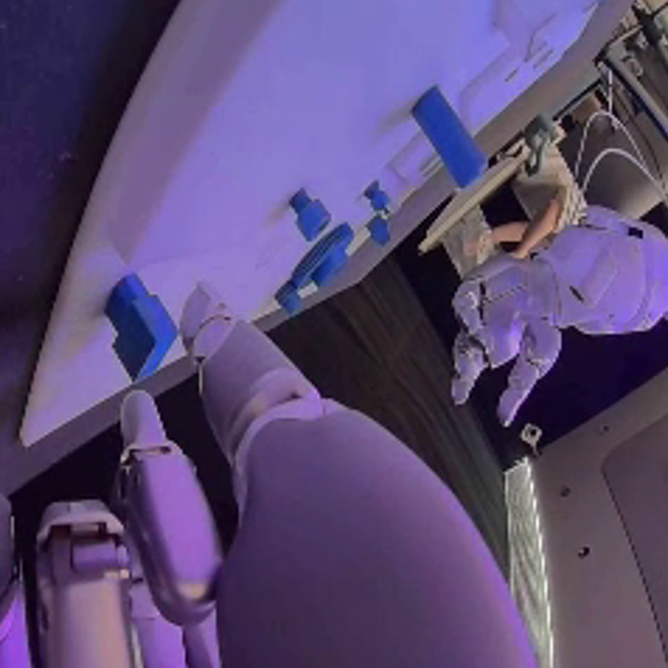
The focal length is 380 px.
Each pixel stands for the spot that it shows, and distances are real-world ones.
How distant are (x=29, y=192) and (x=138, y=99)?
0.103ft

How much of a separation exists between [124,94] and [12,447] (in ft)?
0.494

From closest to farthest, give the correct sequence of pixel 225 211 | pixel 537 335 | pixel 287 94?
pixel 287 94
pixel 225 211
pixel 537 335

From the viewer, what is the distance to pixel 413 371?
2135 mm

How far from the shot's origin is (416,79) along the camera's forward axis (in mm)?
146

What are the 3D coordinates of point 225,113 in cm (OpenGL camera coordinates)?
(-2.2, 4.2, -8.2)

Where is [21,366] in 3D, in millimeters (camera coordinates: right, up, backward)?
(-113, -3, -108)

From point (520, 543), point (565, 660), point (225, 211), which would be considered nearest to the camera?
point (225, 211)

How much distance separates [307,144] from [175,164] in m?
0.053

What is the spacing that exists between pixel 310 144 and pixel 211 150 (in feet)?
0.151

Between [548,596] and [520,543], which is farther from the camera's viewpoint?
[520,543]

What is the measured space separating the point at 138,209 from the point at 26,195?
0.093 ft

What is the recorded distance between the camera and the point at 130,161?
83 millimetres

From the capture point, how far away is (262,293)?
0.976 ft

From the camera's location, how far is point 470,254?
7.065ft

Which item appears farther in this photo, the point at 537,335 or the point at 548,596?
the point at 548,596

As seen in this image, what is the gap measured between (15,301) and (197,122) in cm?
7.0

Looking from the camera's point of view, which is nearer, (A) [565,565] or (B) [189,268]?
(B) [189,268]

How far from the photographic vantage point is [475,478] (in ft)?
7.375

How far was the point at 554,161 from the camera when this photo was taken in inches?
61.82

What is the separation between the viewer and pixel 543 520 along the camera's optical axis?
2.271 metres

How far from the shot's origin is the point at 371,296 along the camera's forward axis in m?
2.130

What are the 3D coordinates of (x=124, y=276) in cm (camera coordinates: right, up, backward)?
(-7.1, 1.9, -12.0)
